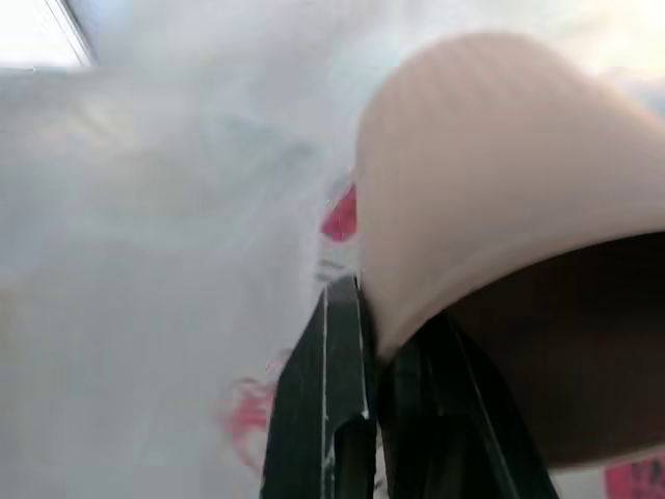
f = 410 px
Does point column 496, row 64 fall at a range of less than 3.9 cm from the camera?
no

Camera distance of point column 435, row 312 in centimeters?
6.3 cm

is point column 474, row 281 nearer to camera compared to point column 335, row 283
yes

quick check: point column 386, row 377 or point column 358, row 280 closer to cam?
point column 386, row 377

